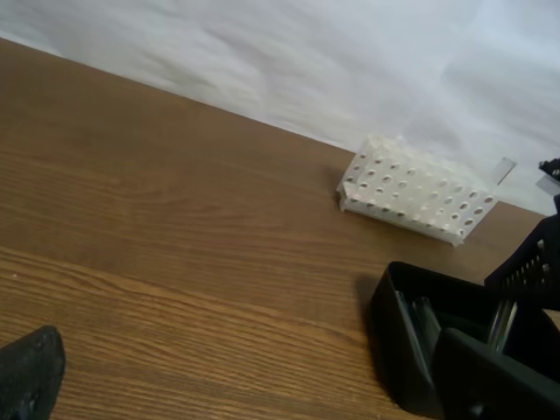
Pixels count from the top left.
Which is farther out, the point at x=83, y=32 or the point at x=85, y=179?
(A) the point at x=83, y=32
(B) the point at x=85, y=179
A
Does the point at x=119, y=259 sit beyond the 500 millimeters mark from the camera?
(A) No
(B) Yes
A
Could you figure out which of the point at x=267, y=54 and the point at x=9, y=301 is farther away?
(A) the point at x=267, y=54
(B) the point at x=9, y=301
A
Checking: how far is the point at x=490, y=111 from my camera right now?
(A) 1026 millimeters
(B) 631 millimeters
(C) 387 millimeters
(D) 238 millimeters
B
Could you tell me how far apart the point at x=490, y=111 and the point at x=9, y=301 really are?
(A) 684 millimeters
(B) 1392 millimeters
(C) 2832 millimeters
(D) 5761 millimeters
A
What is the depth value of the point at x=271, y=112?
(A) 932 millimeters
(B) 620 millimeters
B
